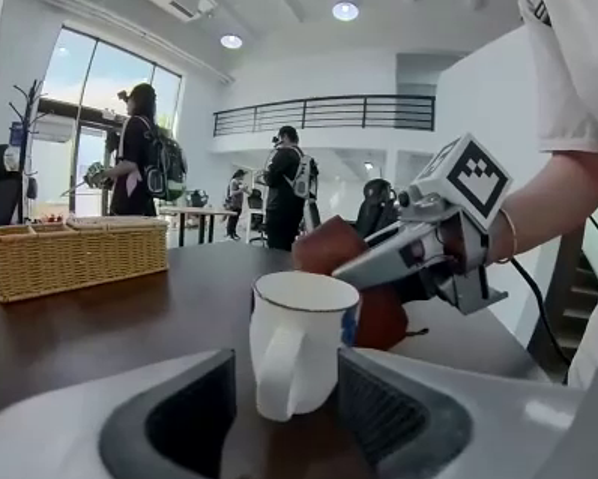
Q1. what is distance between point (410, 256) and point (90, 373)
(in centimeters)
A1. 29.8 cm.

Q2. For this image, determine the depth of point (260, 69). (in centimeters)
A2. 544.3 cm.

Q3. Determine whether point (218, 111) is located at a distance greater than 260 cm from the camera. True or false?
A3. True.

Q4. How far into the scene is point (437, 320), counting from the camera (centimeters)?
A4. 32.5 cm.

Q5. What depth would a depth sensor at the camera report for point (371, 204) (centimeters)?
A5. 162.6 cm.

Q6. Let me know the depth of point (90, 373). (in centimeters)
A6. 13.5 cm.

